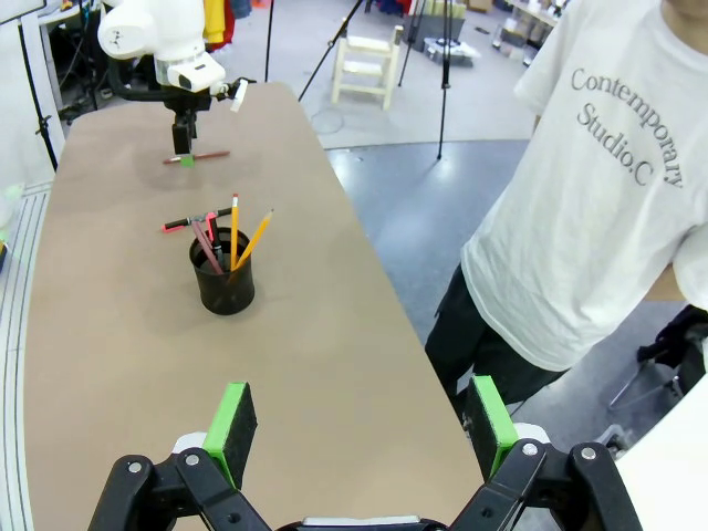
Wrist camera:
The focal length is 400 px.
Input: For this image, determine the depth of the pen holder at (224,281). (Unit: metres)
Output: 0.503 m.
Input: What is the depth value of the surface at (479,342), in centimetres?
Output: 88.2 cm.
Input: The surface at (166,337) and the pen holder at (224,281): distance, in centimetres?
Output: 12.6 cm.
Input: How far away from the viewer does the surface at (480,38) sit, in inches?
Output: 181.5 in.
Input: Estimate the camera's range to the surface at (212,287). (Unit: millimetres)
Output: 512 mm.
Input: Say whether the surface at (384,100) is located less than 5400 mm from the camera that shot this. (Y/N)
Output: Y.
